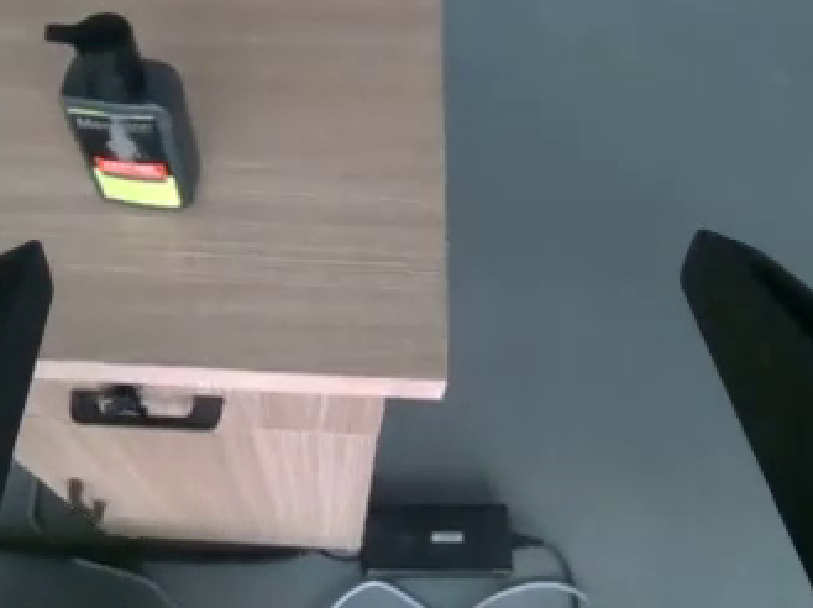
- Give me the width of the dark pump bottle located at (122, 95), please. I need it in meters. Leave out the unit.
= 0.067
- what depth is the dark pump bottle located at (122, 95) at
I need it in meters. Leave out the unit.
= 0.432
